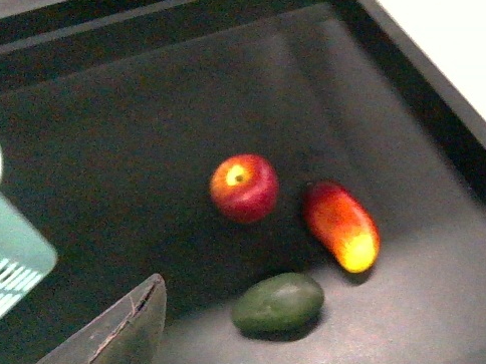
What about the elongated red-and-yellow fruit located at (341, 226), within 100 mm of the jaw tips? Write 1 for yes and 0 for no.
0
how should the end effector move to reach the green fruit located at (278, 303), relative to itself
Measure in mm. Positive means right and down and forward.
-26, 204, 205
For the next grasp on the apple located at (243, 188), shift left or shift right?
left
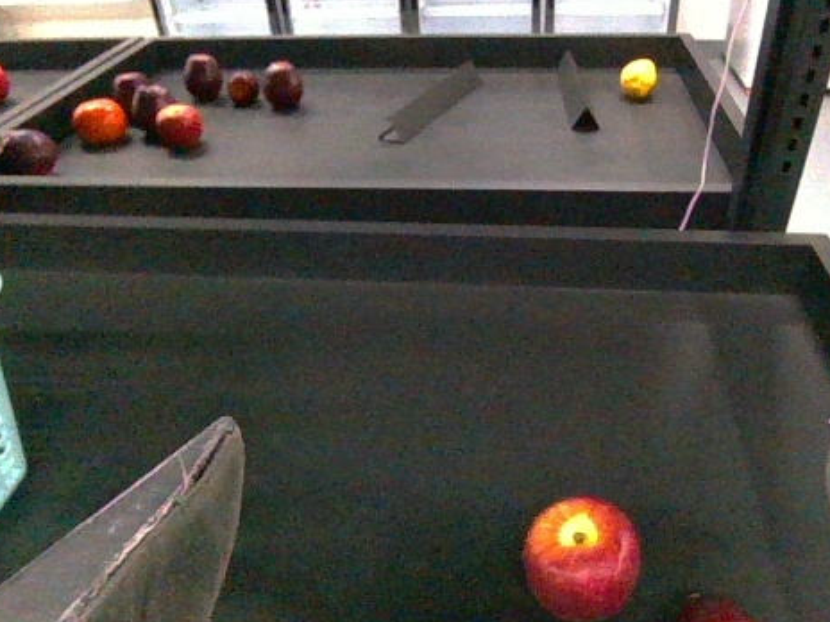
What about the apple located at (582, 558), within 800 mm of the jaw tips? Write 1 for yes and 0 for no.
1
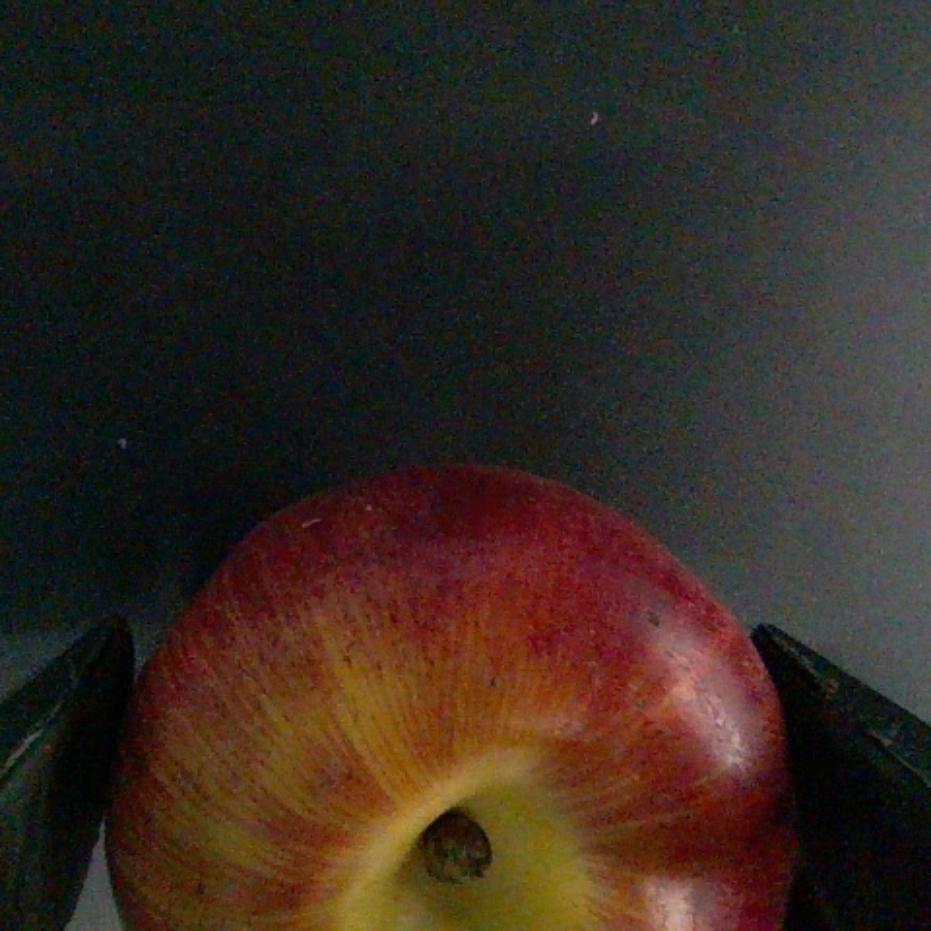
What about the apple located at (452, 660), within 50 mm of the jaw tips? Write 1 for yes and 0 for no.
1
